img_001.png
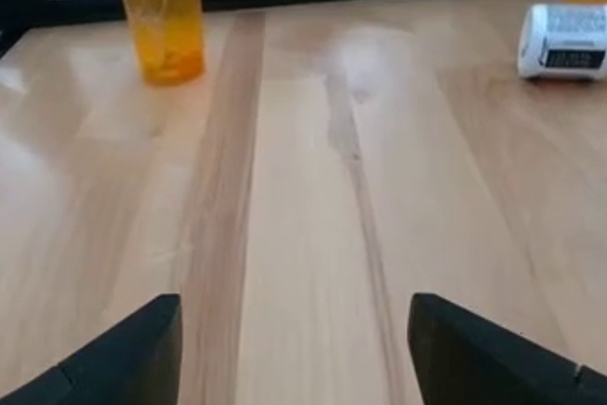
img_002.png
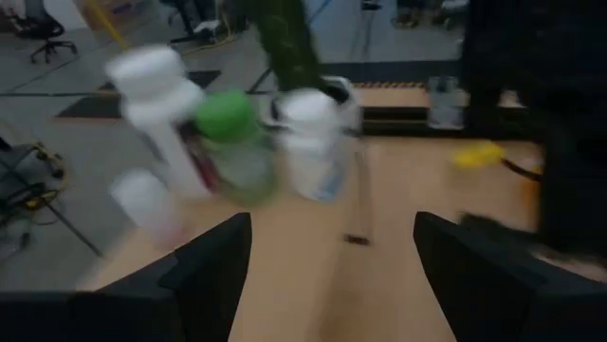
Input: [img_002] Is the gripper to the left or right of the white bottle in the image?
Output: right
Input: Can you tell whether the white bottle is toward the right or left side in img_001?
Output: right
